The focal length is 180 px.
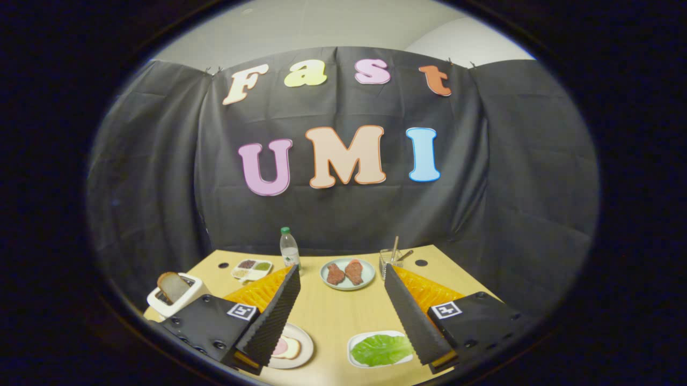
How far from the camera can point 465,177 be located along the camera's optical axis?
81.0cm

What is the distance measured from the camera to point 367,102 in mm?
741

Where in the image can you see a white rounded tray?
(354,342)

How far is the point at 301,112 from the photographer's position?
0.741 metres

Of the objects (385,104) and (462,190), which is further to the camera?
(462,190)

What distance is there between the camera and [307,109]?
29.11 inches

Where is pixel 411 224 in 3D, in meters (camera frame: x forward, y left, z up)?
(0.860, -0.324, -0.147)

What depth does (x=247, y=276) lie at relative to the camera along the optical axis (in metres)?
0.535

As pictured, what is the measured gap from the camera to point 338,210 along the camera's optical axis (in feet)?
2.750

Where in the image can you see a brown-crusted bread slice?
(173,286)

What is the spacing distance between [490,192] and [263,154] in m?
1.297

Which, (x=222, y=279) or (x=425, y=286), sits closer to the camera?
(x=425, y=286)

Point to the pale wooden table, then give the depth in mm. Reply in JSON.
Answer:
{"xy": [333, 316], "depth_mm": 400}

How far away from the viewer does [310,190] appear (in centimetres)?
81.5

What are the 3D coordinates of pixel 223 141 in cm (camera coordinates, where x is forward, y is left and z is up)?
(74.3, 69.5, 37.0)

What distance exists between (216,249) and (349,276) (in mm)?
789

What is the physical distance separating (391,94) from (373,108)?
6.05 inches

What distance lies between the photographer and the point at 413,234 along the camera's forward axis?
860 millimetres

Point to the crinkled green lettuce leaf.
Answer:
(381, 349)

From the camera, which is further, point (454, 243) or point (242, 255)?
point (454, 243)

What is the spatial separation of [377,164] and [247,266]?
0.786 metres

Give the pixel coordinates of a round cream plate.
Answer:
[303,343]
